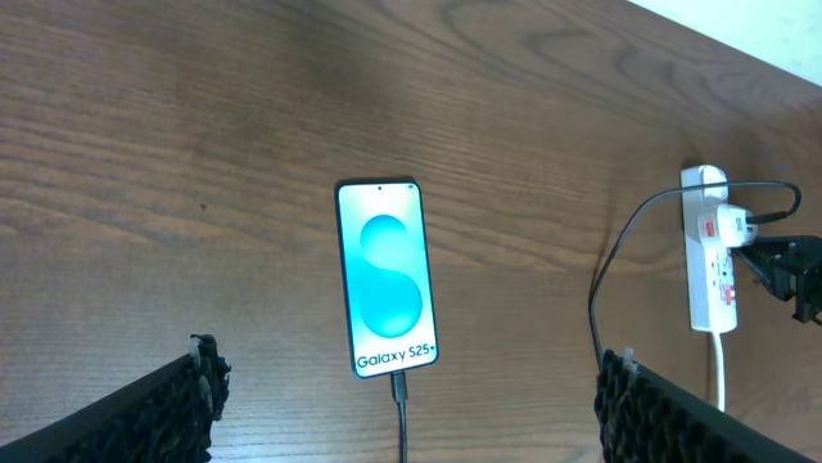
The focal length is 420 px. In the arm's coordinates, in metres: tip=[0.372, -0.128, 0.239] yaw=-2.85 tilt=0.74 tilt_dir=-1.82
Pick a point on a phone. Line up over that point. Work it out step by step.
Phone: at (380, 223)
Spot straight below the gripper: (273, 322)
Error right in the picture ≈ 0.080 m
Error up in the picture ≈ 0.081 m
Picture right, in the arm's axes = (cos(yaw), sin(yaw)) = (cos(-2.85), sin(-2.85)) = (-0.958, -0.287)
Picture up, in the arm's axes = (-sin(yaw), cos(yaw)) = (0.287, -0.958)
Move = error right * picture right + error up * picture up = 0.080 * (-0.958, -0.287) + 0.081 * (0.287, -0.958) = (-0.053, -0.101) m
Goal = tip + move = (0.372, -0.128) + (-0.053, -0.101) = (0.319, -0.229) m
Length of the move = sqrt((-0.053)^2 + (-0.101)^2) = 0.114 m
Already lined up (within 0.02 m)? 0.114 >= 0.02, so no
